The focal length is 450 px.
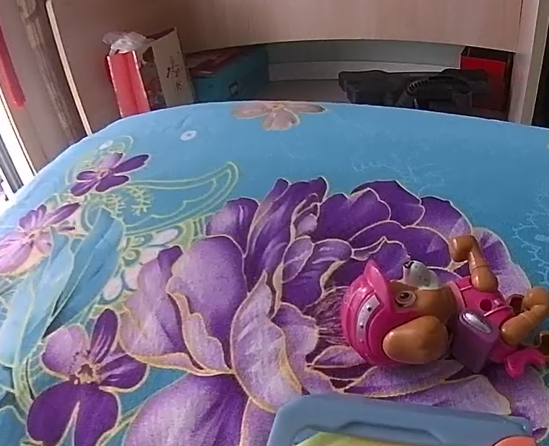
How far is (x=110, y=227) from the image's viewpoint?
27.6 centimetres

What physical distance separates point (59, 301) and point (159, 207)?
86mm

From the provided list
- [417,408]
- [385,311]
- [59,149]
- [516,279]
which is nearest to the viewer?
[417,408]

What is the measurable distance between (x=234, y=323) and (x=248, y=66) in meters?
1.492

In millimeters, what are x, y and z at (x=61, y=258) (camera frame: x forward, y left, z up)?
(263, 138, -14)

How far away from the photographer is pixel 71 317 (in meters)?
0.216

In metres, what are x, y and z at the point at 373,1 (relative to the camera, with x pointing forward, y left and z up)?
(1.203, -0.240, 0.681)

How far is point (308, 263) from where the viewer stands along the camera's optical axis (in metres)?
0.214

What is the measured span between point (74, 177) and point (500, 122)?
13.39 inches

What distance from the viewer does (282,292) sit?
0.660 ft

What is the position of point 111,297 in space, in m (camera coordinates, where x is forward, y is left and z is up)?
(0.221, 0.087, -0.034)

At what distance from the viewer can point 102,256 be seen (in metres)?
0.252

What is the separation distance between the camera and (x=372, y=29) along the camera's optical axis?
1261 mm

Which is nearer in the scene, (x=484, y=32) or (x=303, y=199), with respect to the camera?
(x=303, y=199)

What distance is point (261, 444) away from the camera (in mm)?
142

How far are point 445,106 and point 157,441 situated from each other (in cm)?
103.8

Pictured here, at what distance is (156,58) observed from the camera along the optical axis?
120.3 cm

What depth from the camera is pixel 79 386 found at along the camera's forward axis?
0.594 ft

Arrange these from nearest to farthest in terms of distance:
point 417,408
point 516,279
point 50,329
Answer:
point 417,408 → point 516,279 → point 50,329

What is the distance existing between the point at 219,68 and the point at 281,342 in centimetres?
137.2

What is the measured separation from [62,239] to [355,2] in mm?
1217

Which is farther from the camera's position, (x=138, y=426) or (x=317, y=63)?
(x=317, y=63)

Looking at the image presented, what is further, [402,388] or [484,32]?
[484,32]
